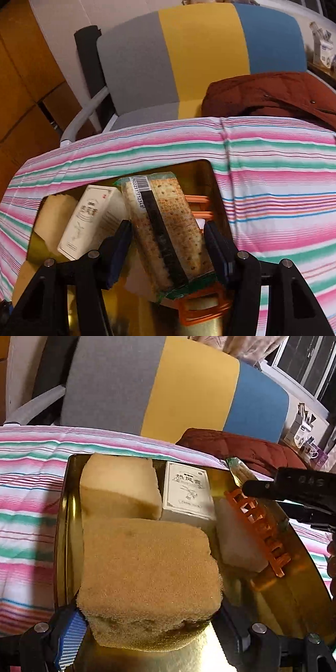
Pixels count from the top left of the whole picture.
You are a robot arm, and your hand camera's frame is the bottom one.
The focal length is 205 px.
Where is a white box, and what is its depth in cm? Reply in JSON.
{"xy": [187, 492], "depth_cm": 19.7}
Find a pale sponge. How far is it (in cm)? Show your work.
Position in the image: (118, 489)
Edges: (79, 485), (157, 488)
Span in the image = √((157 - 79)² + (488 - 485)²) = 78 px
True span ≈ 7.0 cm
Depth = focal length · true span / span in the image = 205 · 7.0 / 78 = 18.4 cm
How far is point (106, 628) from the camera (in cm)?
9.6
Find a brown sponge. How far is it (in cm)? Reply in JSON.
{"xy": [151, 572], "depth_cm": 10.1}
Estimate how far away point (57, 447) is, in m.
0.297
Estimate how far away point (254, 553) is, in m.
0.202
